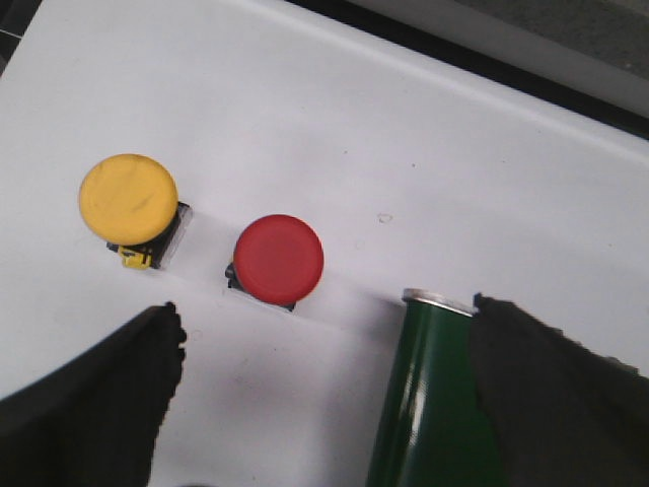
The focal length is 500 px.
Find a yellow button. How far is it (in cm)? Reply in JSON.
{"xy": [130, 198], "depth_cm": 20.6}
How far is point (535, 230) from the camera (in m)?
0.323
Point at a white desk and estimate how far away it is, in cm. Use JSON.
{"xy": [425, 152], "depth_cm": 32.0}
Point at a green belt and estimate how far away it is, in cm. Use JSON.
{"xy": [431, 396], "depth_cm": 21.7}
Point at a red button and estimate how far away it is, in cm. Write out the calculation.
Pixel: (277, 259)
Edge pixels: (235, 243), (322, 275)
Size in the image = sqrt((322 - 235)**2 + (275 - 243)**2) = 93 px
Physical size ~ 3.9 cm
Distance from the camera = focal length * physical size / size in the image = 500 * 3.9 / 93 = 21.0 cm
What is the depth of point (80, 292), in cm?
26.2
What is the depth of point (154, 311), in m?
0.106
